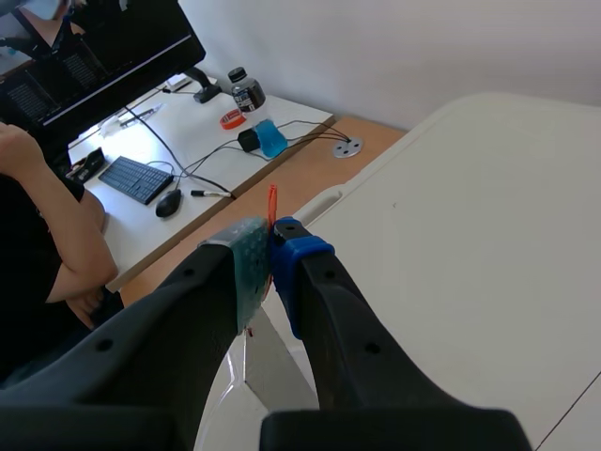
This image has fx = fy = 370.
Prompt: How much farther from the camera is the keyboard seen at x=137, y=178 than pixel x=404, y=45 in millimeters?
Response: Approx. 472 mm.

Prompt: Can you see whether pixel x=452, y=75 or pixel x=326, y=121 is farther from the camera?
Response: Pixel x=326, y=121.

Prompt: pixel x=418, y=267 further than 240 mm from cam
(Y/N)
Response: Y.

